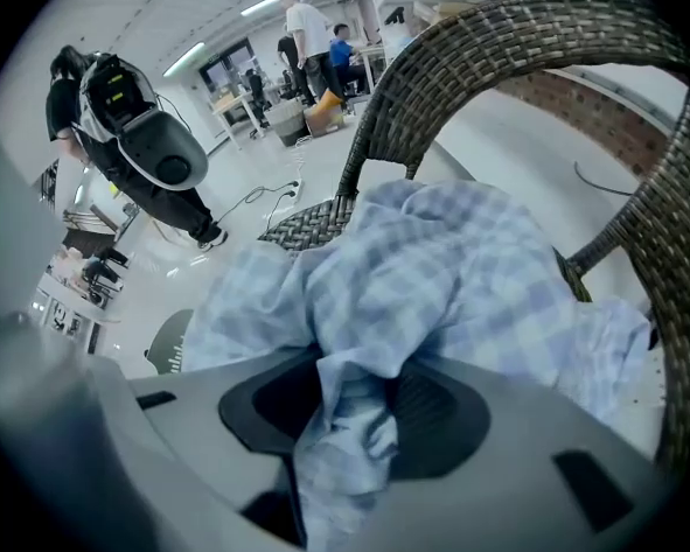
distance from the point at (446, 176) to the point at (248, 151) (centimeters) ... 266.7
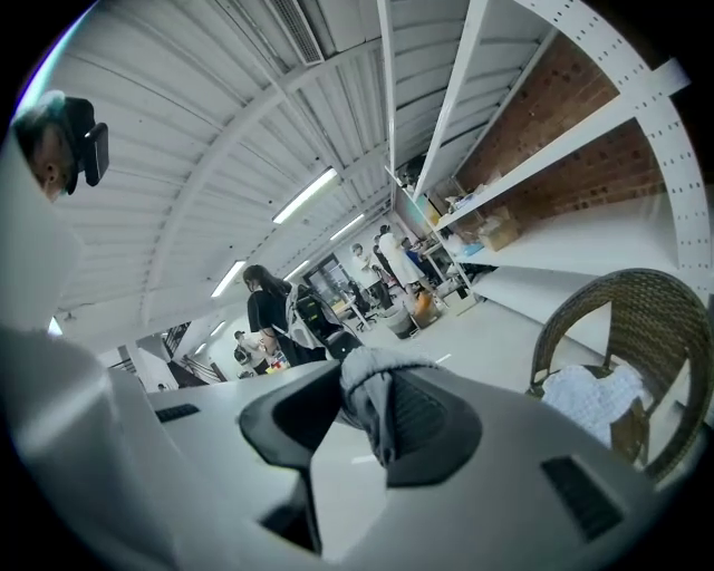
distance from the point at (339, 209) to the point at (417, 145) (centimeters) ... 310.9
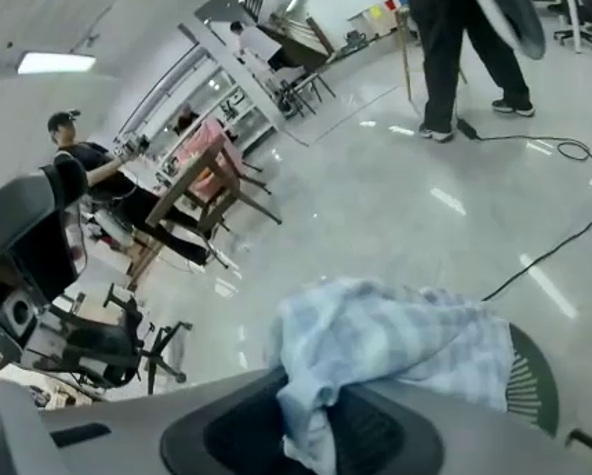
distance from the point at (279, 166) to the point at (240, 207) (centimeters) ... 60.3
